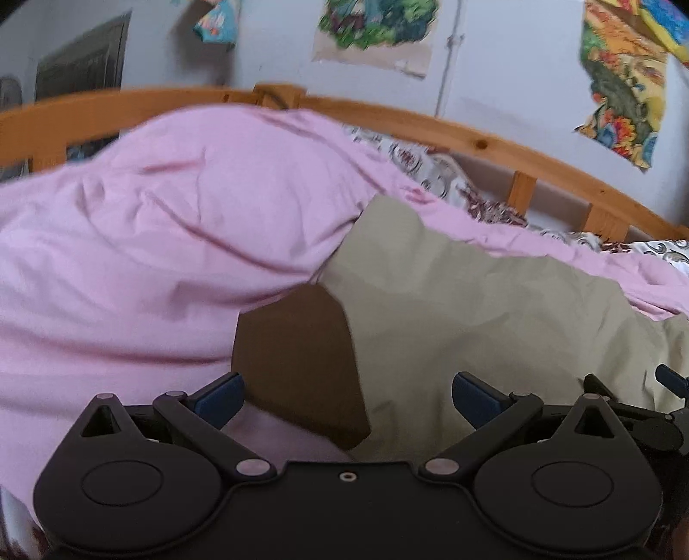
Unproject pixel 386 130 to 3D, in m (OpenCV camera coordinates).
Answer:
(0.068, -0.326, 0.577)

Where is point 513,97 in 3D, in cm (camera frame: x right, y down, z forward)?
(34.0, -42.2, 53.0)

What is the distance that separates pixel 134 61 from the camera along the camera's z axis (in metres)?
0.64

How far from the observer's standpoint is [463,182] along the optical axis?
1.856ft

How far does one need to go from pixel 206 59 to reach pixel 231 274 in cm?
77.4

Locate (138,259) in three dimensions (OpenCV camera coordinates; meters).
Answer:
(-0.150, -0.027, 0.192)

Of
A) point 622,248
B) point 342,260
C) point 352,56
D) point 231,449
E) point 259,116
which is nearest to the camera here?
point 231,449

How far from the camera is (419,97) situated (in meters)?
0.58

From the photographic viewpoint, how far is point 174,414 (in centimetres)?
7.8

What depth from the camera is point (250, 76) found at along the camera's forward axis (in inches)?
24.63

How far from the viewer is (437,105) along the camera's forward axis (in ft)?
1.92

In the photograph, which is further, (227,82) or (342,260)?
(227,82)

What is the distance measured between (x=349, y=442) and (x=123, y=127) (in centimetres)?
46.5

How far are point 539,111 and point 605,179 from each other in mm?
220

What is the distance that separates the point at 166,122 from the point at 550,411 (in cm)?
45.2

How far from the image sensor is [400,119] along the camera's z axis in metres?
0.56

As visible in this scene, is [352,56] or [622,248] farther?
[352,56]

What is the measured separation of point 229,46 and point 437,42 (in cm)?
50.1

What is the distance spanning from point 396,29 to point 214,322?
0.69 meters

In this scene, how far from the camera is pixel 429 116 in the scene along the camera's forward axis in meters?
0.56

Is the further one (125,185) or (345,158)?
(345,158)

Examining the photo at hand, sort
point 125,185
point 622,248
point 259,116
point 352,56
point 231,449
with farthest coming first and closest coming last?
1. point 352,56
2. point 622,248
3. point 259,116
4. point 125,185
5. point 231,449

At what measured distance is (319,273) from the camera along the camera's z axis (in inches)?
11.87
